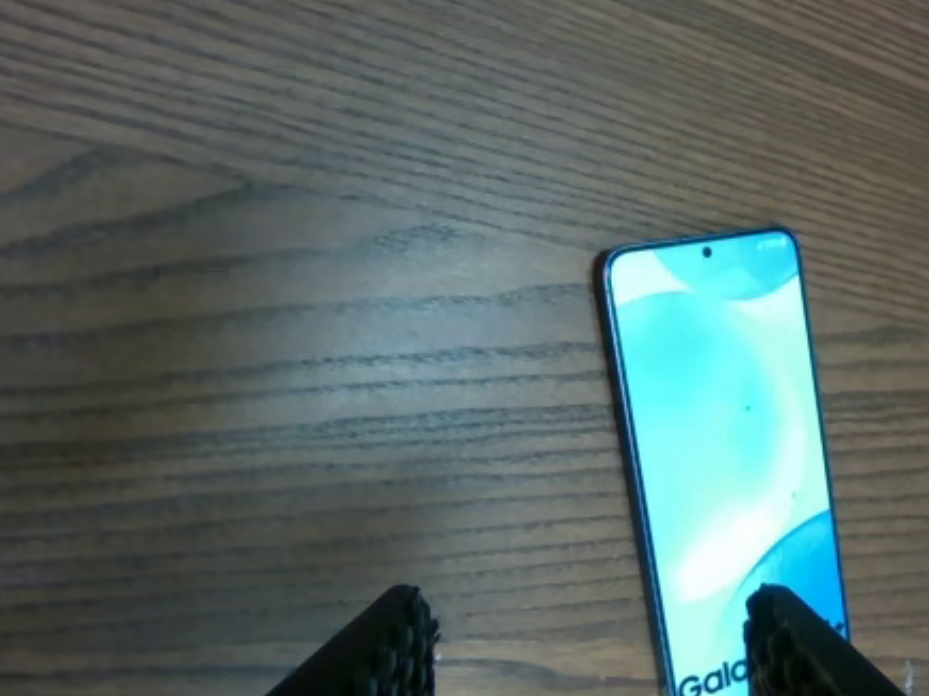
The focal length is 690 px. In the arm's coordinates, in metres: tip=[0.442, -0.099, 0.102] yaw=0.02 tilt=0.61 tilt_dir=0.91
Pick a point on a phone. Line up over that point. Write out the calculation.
Phone: pixel (716, 441)
Where the gripper would land: (407, 497)
Gap right in the picture ≈ 0.098 m
Gap up in the picture ≈ 0.015 m
Picture right, in the arm's axes = (cos(yaw), sin(yaw)) = (cos(0.02), sin(0.02)) = (1.000, 0.020)
Picture up, in the arm's axes = (-sin(yaw), cos(yaw)) = (-0.020, 1.000)
Move = gap right × picture right + gap up × picture up = 0.098 × (1.000, 0.020) + 0.015 × (-0.020, 1.000) = (0.098, 0.017) m
Target = tip + move = (0.442, -0.099) + (0.098, 0.017) = (0.540, -0.082) m
Distance to move = √(0.098² + 0.017²) = 0.099 m
Already lined up (within 0.02 m)? 0.099 ≥ 0.02, so no
